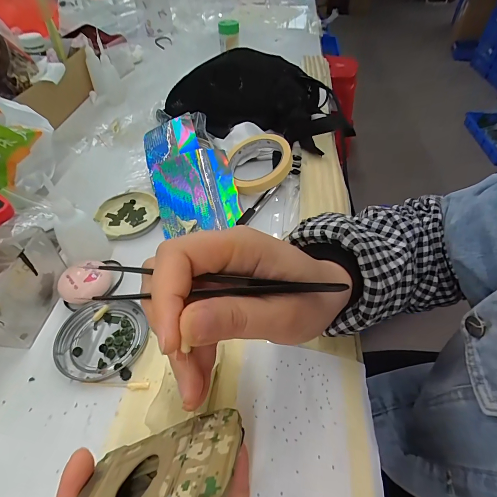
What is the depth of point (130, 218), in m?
0.384
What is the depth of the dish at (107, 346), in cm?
28.3
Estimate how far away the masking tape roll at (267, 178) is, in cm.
43.4
